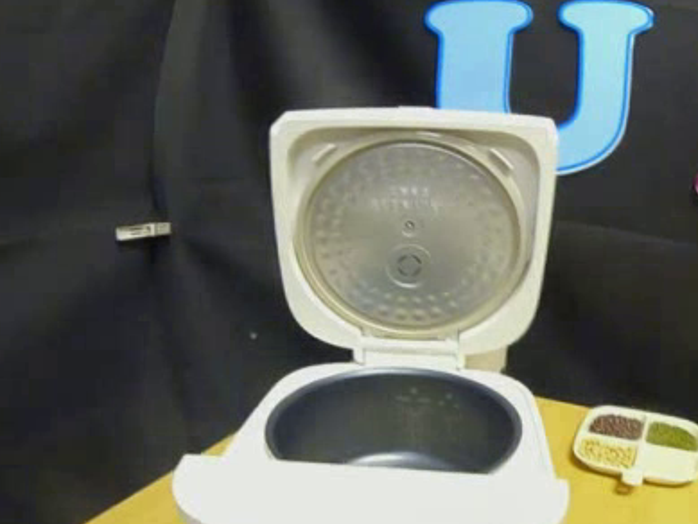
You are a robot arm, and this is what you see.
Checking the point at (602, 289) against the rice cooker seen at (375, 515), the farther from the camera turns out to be the point at (602, 289).
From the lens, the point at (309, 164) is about 49.7 cm away.
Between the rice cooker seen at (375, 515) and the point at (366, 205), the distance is 31.2 cm.
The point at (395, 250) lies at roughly 51.7 cm from the camera.
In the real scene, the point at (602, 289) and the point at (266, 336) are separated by 61.1 cm, point to point.
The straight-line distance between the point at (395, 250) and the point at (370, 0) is 60.4 cm.
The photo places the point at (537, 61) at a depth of 75.5 cm.
